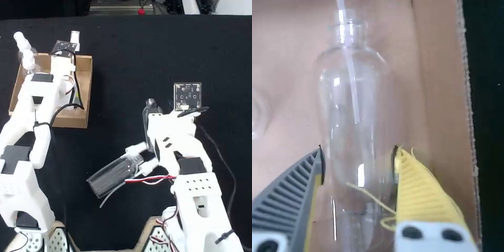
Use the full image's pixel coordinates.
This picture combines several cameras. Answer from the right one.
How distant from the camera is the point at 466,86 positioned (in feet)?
0.304

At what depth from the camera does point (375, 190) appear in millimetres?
142

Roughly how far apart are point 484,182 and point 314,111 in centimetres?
11.4

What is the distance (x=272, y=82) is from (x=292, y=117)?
2.4cm

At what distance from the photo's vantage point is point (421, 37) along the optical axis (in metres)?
0.129

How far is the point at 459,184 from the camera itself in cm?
11.3

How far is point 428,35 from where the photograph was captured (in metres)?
0.119

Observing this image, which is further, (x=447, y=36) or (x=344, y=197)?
(x=344, y=197)

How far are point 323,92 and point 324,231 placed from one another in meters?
0.090

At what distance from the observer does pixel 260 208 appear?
0.093m

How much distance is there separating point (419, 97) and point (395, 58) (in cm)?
2.6

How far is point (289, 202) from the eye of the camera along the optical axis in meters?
0.098

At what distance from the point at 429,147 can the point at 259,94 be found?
0.107 metres

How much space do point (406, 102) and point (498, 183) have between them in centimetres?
7.8

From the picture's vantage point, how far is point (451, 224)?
0.292 ft

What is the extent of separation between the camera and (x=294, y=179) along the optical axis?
0.111 metres

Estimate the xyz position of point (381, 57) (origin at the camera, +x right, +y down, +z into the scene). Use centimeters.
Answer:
(0.2, -3.9, 13.7)

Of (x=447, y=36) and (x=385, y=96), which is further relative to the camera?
(x=385, y=96)

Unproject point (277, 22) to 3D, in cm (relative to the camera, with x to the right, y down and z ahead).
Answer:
(-5.9, -6.0, 13.5)

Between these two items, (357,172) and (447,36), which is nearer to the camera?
(447,36)

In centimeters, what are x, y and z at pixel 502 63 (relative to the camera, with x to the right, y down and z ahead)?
(7.2, -3.6, 14.6)
